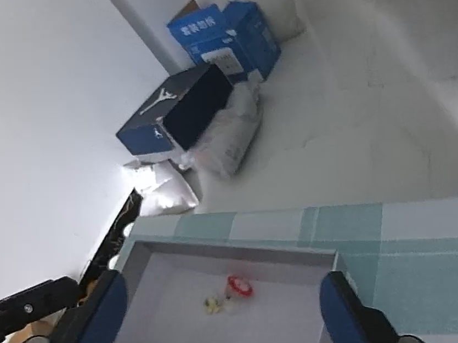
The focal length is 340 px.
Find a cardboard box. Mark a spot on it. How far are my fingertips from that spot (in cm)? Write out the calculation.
Where the fingertips would meet: pixel (228, 279), depth ≈ 12.9 cm
Cardboard box: pixel (174, 116), depth ≈ 97.5 cm
Forward = object depth - fingertip depth = 97.5 - 12.9 = 84.6 cm
Right of the fingertips ≈ -15.0 cm
Down from the fingertips ≈ -24.2 cm
Distance = sqrt(forward^2 + right^2 + down^2) = sqrt(84.6^2 + (-15.0)^2 + (-24.2)^2) = 89.3 cm
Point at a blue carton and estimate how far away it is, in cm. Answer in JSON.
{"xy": [235, 39], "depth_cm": 119.6}
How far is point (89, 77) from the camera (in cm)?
103.4
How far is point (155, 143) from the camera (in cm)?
103.3
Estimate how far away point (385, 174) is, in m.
0.773
